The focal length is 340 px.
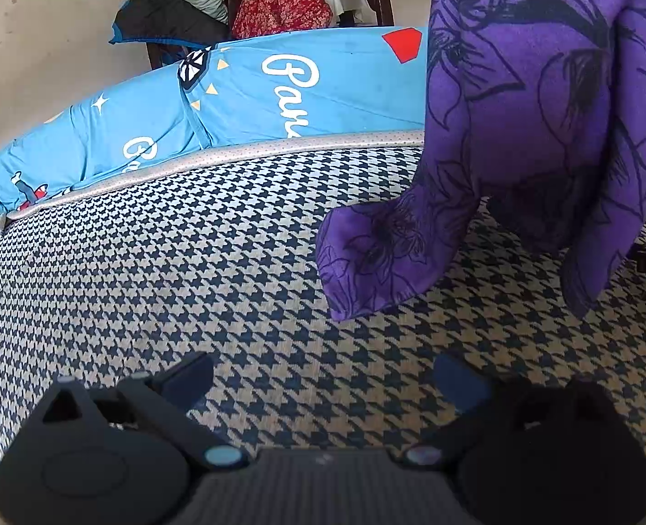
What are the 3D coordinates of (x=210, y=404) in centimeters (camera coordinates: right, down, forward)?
(-8.8, 11.1, 24.1)

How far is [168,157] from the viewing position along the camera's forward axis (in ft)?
1.744

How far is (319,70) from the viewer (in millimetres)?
454

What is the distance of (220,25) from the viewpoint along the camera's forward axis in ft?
3.945

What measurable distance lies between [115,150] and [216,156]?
0.746 feet

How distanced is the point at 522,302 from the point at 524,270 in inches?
1.55

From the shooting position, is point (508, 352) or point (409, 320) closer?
point (508, 352)

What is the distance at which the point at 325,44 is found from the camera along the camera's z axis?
438mm

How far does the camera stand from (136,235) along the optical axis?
0.413 m

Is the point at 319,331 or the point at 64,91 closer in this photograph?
the point at 319,331

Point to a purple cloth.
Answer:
(544, 121)

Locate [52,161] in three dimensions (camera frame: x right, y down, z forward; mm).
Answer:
(-584, -226, 538)

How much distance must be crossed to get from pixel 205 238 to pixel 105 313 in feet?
0.491

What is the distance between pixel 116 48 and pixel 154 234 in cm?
155.0

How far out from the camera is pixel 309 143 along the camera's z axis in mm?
489

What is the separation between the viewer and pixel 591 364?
7.93 inches

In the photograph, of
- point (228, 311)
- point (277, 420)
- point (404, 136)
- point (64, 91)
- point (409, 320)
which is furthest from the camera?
point (64, 91)

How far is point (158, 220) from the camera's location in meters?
0.427

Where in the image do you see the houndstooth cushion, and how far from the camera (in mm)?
(179, 258), 371 mm
